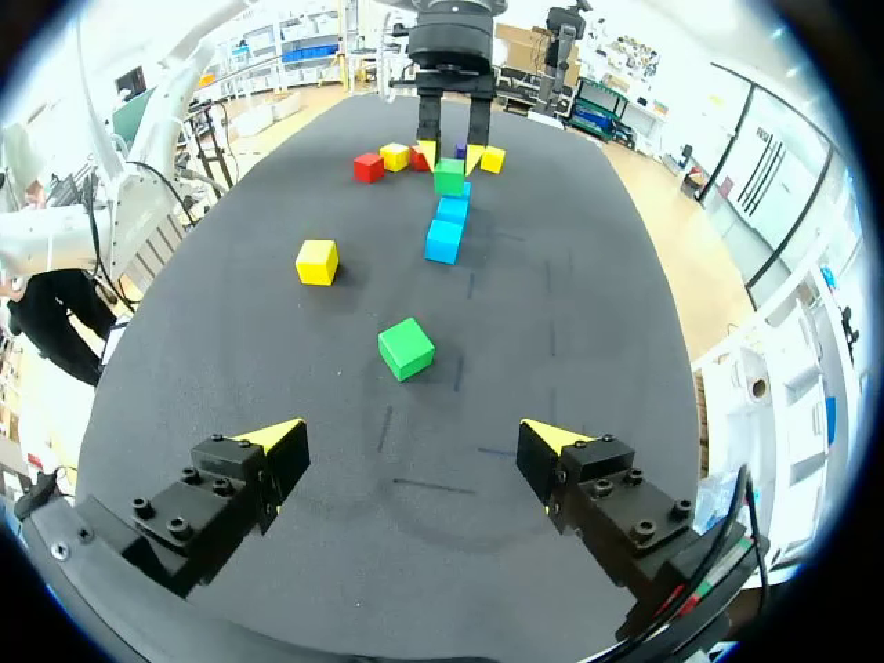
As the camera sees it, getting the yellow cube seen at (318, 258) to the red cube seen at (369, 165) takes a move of 23 millimeters to the right, 147 millimeters up and 93 millimeters forward.
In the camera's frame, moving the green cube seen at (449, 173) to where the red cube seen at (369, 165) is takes 95 millimeters to the left, 52 millimeters up and 67 millimeters forward.
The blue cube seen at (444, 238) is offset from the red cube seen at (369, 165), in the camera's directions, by 88 millimeters to the right, 123 millimeters down and 67 millimeters back.
